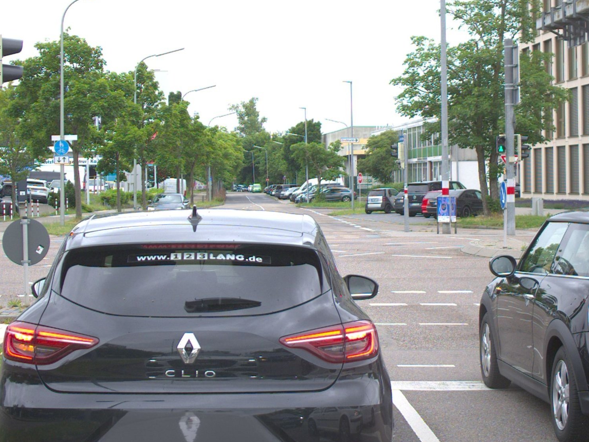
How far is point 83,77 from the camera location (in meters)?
54.9

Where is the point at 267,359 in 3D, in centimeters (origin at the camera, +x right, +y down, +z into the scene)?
(-11, 54, 536)

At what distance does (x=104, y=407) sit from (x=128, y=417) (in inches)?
5.2

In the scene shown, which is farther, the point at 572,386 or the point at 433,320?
the point at 433,320

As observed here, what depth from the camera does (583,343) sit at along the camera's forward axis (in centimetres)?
792

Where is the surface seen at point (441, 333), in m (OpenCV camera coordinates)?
(1.63, 1.24, 15.12)

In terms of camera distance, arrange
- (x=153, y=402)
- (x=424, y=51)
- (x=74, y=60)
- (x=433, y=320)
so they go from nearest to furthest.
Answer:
1. (x=153, y=402)
2. (x=433, y=320)
3. (x=74, y=60)
4. (x=424, y=51)

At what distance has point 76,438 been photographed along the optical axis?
531 centimetres

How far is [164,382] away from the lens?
5.32 meters

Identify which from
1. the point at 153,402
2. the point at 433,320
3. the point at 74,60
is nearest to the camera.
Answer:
the point at 153,402

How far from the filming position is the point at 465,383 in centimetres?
1118

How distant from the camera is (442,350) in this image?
1364cm

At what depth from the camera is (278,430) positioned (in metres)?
5.34

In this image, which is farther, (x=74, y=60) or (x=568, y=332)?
(x=74, y=60)

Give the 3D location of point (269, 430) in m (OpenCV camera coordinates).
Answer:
(-0.10, 0.81, 5.31)

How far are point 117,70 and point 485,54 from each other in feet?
51.0

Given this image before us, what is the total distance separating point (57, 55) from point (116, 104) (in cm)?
370

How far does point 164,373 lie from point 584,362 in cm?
328

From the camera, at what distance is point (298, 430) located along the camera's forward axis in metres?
5.35

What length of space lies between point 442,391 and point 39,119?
160 feet

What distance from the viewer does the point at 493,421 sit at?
29.9ft

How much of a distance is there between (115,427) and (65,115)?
50.1m

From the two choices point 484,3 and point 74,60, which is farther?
point 484,3
